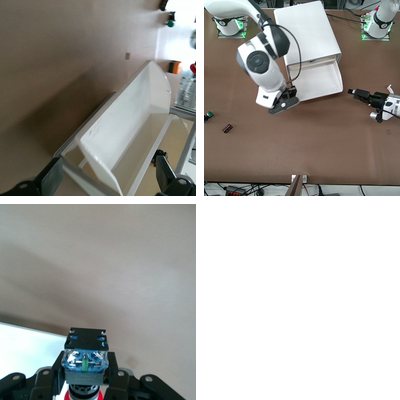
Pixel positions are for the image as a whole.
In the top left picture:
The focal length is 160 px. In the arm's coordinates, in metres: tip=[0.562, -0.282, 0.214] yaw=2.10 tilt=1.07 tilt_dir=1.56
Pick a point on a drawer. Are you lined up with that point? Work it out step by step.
Drawer: pixel (127, 126)
Going straight down, the gripper lands at: (1, 101)
Gap right in the picture ~ 0.170 m
Gap up in the picture ~ -0.119 m
Picture right, in the arm's axes = (cos(yaw), sin(yaw)) = (cos(2.10), sin(2.10)) = (-0.505, 0.863)
Picture up, in the arm's axes = (-sin(yaw), cos(yaw)) = (-0.863, -0.505)
Move = gap right * picture right + gap up * picture up = 0.170 * (-0.505, 0.863) + (-0.119) * (-0.863, -0.505) = (0.017, 0.207) m
Goal = tip + move = (0.562, -0.282) + (0.017, 0.207) = (0.579, -0.075) m
Length of the move = sqrt(0.017**2 + 0.207**2) = 0.208 m
Lined up (within 0.02 m)? 0.208 >= 0.02, so no
